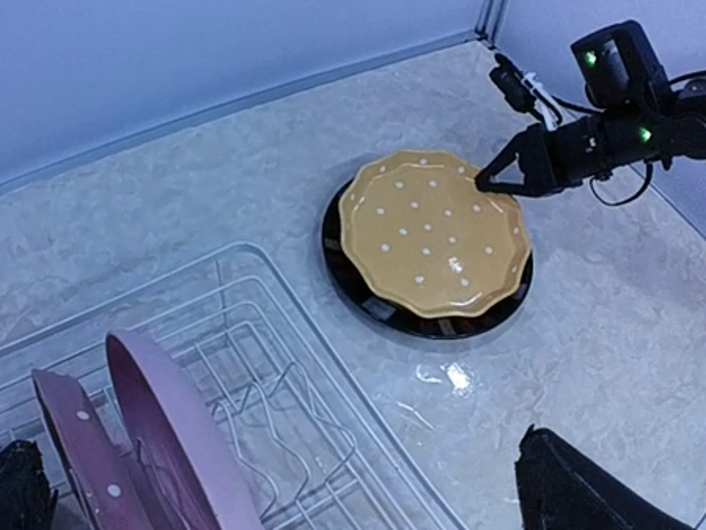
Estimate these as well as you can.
Question: farther from camera: the black plate at column 351, row 283 or the pink plate at column 194, row 471?
A: the pink plate B: the black plate
Answer: B

Question: Is the dish rack at column 343, row 499 or is the yellow dotted plate at column 441, row 247 the farther one from the camera?
A: the dish rack B: the yellow dotted plate
Answer: B

Question: The yellow dotted plate at column 441, row 247: how wide?
A: 42.5 centimetres B: 19.8 centimetres
Answer: B

